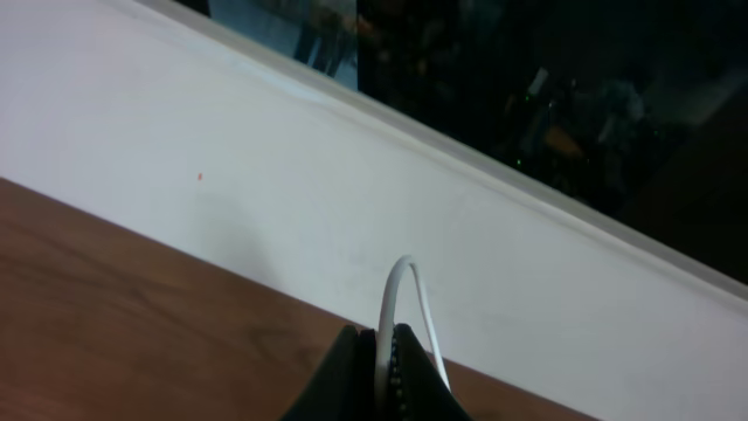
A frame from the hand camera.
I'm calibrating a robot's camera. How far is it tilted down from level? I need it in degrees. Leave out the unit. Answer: 33
